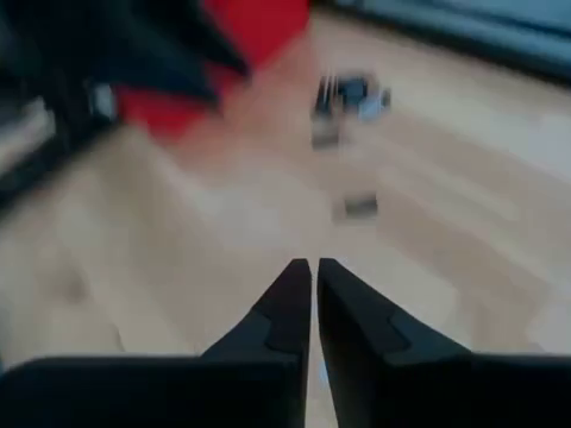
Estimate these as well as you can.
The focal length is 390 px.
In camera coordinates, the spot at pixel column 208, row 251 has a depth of 397 mm.
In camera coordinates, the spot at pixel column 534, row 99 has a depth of 397 mm.
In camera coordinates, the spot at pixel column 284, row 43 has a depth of 557 mm.
